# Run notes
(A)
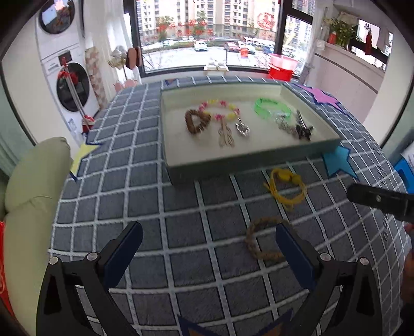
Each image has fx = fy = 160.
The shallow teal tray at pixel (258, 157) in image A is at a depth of 7.0 inches.
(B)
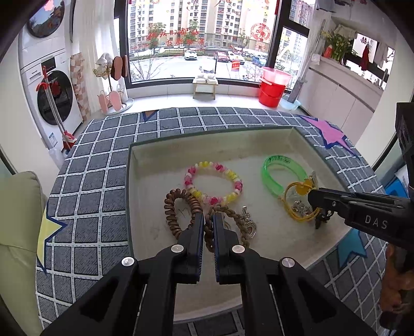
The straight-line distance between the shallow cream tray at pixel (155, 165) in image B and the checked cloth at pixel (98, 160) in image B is 4.3 inches.
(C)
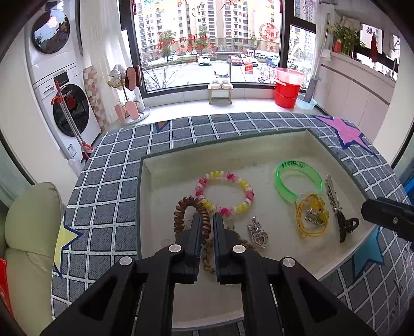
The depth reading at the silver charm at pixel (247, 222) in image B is 6.6 inches.
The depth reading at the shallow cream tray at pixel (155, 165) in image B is 8.5 inches.
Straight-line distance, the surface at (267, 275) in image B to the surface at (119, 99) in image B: 70.5 inches.
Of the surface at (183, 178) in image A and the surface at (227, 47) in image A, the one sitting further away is the surface at (227, 47) in image A.
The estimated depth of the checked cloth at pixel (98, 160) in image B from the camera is 8.6 inches.
